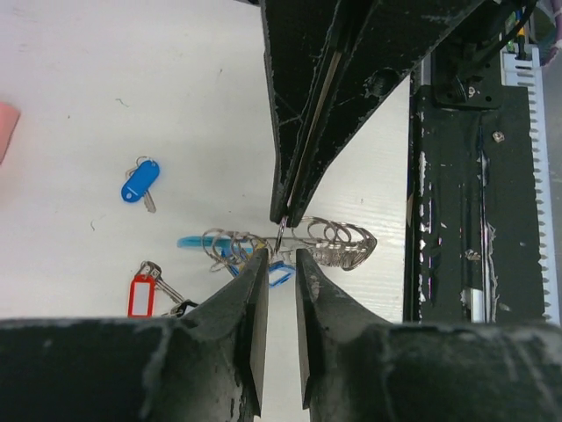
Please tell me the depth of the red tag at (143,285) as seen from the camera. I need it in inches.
12 inches

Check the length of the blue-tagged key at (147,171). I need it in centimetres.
5 centimetres

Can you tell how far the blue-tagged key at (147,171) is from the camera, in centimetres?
34 centimetres

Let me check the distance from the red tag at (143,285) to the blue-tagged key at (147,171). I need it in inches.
4 inches

